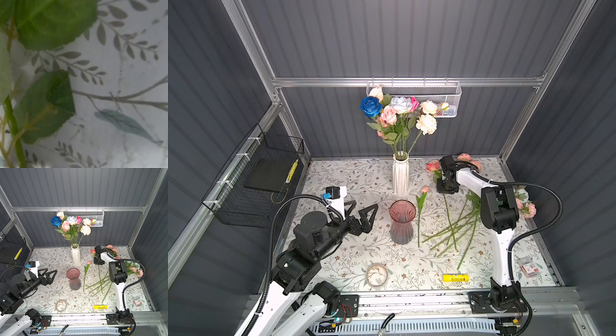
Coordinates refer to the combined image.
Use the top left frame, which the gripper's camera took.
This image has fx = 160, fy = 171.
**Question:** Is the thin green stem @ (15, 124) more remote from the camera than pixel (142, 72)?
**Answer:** No.

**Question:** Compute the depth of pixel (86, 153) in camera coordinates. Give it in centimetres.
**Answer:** 10.5 centimetres.

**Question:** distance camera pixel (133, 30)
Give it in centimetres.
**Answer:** 10.3 centimetres.

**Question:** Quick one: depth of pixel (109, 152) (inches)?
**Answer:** 4.3 inches.

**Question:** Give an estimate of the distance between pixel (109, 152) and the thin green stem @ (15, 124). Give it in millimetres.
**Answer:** 60 millimetres.

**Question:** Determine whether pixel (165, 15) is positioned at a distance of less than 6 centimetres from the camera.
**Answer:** No.

